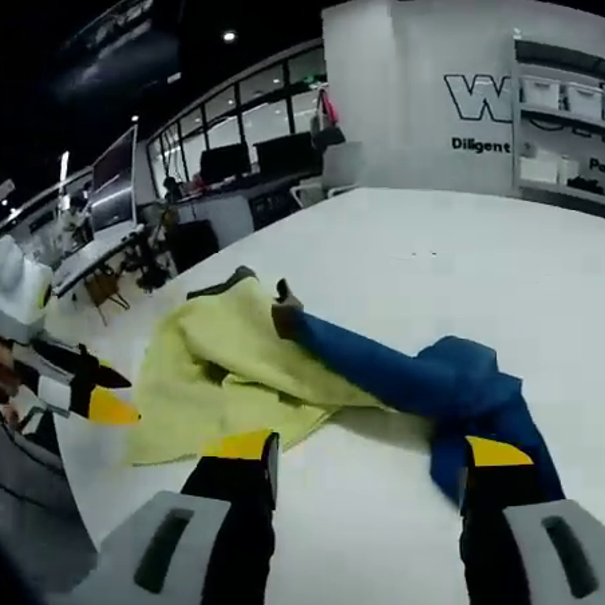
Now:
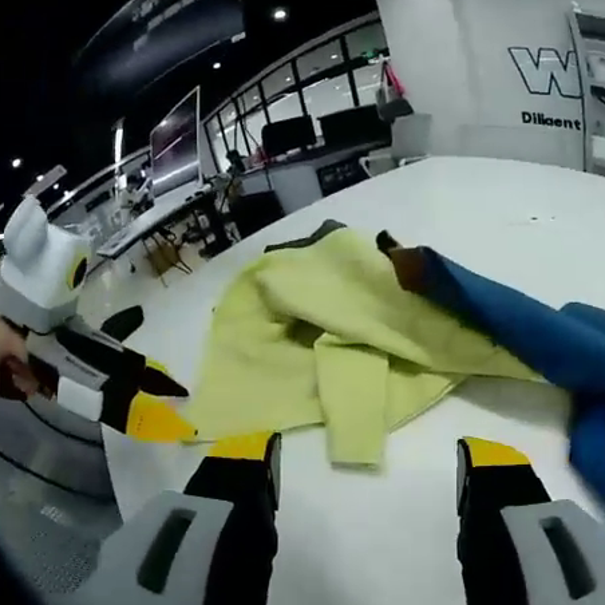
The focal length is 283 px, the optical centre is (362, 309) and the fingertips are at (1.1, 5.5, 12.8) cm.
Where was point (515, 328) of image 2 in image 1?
[369, 369]
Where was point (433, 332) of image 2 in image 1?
[308, 373]
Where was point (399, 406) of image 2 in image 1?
[285, 433]
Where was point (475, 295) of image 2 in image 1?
[335, 343]
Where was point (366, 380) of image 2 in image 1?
[261, 413]
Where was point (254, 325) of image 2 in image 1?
[178, 366]
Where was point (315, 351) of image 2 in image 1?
[223, 388]
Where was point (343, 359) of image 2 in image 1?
[244, 395]
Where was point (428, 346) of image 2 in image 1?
[306, 383]
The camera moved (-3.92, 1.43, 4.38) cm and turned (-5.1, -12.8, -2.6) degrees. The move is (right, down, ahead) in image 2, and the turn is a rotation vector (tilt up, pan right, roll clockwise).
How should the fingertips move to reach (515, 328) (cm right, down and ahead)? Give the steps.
Match in image 1: (369, 369)
Lens distortion: too large to triangulate
Estimated depth ≈ 13.4 cm
Right of the camera ≈ 8.1 cm
Down from the camera ≈ 1.0 cm
Offset = (right, down, depth) − fingertips = (8.1, 1.0, 13.4) − (1.1, 5.5, 12.8) = (7.0, -4.5, 0.6) cm
Would the fingertips close on that exact spot? no
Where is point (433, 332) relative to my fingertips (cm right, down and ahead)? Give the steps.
Match in image 1: (308, 373)
Lens distortion: small
With the camera's turn undone = (308, 373) rotated by (5.1, 12.8, 2.6) degrees = (370, 345)
Disparity in x = 370 − 433 = -63 px
Pixels from centre = 370 − 362 = 8 px
Depth = (focal length × move right − pixels from centre × move ahead) ÷ disparity = (283 × (-3.92) − 8 × 4.38) ÷ (-63) = (-1109.36 − 35.04) ÷ (-63) = -1144.4 ÷ (-63) = 18.2 cm
Right of the camera = (x − centre x) × depth ÷ focal length = (433 − 362) × 18.2 ÷ 283 = 4.6 cm
Down from the camera = (y − centre y) × depth ÷ focal length = (332 − 309) × 18.2 ÷ 283 = 1.5 cm
Offset = (right, down, depth) − fingertips = (4.6, 1.5, 18.2) − (1.1, 5.5, 12.8) = (3.5, -4.0, 5.4) cm
Would the fingertips close on that exact spot? no
